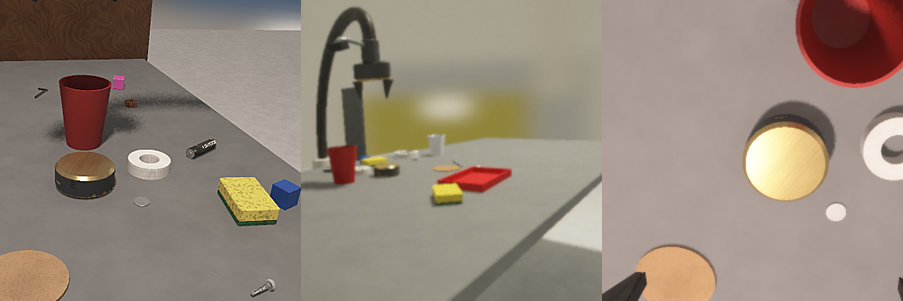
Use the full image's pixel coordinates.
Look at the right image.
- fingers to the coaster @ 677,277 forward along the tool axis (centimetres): 24.8
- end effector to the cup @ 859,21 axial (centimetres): 24.5
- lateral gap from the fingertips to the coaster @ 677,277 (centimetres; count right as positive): -13.4
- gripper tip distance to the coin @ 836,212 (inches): 11.0
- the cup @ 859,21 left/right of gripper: right
